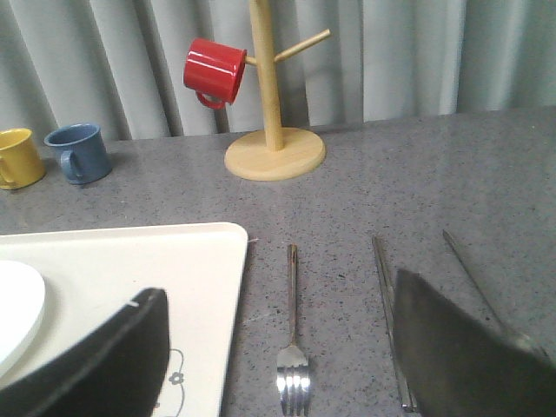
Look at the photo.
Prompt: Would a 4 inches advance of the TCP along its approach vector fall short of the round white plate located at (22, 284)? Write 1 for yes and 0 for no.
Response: 1

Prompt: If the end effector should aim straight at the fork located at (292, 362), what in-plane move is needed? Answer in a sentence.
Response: Translate 0.4 inches to the right and 6.6 inches down.

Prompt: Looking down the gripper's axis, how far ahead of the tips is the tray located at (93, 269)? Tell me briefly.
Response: Something like 11.7 inches.

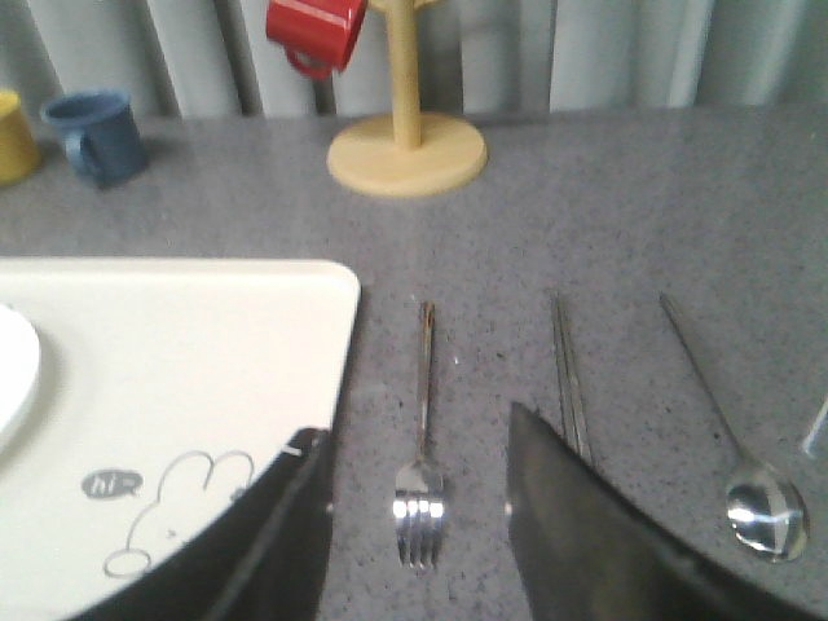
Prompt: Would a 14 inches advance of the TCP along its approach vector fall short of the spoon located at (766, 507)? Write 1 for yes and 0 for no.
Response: 0

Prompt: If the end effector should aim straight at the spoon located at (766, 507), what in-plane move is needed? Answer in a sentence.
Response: Translate 6.5 inches to the right and 5.2 inches down.

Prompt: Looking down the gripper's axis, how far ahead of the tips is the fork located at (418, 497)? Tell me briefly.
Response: Something like 6.6 inches.

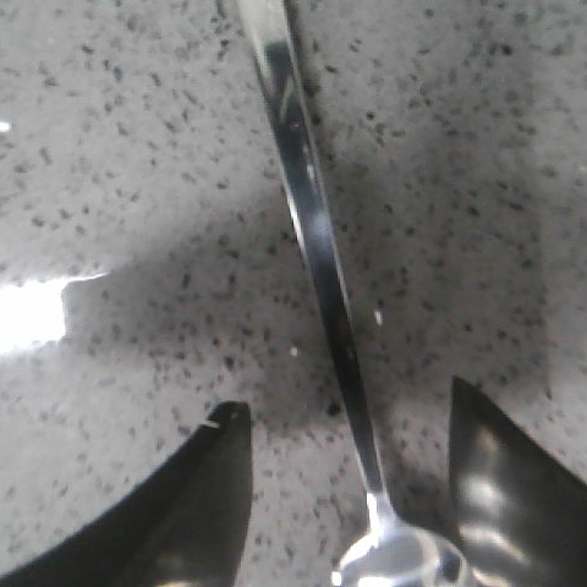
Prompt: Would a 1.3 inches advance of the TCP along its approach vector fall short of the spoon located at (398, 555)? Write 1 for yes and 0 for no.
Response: 0

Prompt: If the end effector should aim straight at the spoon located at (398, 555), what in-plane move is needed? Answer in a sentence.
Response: Translate 0.4 inches to the right and 1.7 inches down.

